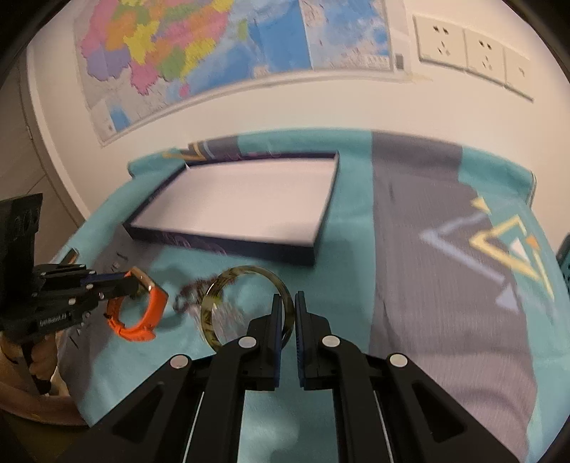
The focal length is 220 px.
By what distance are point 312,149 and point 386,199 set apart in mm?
180

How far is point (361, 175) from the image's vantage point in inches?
11.28

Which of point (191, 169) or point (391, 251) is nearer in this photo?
point (391, 251)

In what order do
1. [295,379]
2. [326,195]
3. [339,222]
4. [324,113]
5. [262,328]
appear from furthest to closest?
1. [324,113]
2. [326,195]
3. [339,222]
4. [295,379]
5. [262,328]

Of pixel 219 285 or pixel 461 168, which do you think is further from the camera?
pixel 461 168

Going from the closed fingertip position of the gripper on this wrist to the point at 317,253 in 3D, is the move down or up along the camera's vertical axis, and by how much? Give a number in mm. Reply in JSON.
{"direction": "up", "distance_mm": 30}

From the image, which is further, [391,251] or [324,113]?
[324,113]

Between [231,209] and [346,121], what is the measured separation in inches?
9.71

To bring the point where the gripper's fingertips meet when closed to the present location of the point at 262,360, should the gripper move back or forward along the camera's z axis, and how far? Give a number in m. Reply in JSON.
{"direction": "back", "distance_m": 0.057}

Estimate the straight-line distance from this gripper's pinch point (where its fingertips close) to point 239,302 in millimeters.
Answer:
71

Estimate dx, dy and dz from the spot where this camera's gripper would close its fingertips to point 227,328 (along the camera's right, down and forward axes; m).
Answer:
(-0.049, 0.031, 0.037)

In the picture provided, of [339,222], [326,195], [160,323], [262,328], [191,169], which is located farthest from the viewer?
[191,169]

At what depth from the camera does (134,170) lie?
0.530 m

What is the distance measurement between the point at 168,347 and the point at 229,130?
411 millimetres

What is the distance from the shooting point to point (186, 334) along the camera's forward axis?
6.63 inches

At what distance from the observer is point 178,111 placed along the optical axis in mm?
389

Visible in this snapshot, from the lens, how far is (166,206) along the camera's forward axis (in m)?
0.328

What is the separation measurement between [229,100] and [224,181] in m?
0.180

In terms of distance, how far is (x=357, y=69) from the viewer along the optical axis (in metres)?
0.249

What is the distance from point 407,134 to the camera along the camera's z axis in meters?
0.296

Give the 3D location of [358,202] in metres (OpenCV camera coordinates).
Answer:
(0.087, -0.054, 0.251)

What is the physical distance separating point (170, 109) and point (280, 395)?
56.9cm

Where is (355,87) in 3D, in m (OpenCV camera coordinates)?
(0.111, -0.259, 0.274)

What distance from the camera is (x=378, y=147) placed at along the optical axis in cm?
31.7

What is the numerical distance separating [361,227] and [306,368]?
0.593 feet

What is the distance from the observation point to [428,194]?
239mm

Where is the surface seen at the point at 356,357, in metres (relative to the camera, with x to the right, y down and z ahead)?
(0.024, 0.039, 0.066)
